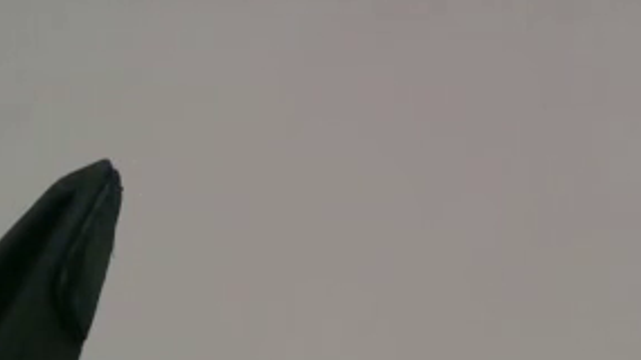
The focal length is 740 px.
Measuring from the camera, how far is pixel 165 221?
411mm

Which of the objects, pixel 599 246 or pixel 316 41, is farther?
pixel 316 41

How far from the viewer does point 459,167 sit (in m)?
0.45

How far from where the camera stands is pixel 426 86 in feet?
1.71

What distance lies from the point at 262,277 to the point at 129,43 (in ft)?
0.92

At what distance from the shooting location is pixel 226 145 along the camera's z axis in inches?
18.40

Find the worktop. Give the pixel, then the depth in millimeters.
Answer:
[383,133], 478 millimeters

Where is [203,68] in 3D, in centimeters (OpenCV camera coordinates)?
(-8.5, -8.1, 54.5)

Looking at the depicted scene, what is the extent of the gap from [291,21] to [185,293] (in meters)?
0.30

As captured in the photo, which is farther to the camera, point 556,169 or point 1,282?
point 556,169

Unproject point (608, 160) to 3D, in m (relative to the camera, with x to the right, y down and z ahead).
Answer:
(0.181, -0.012, 0.451)

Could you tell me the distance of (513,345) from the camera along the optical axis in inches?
13.49

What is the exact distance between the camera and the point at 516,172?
44.5 cm

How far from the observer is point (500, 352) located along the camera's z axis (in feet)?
1.11

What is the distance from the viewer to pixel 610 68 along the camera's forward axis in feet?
1.76

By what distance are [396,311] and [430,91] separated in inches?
8.12

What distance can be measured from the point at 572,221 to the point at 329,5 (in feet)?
1.01

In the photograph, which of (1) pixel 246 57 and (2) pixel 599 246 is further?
(1) pixel 246 57
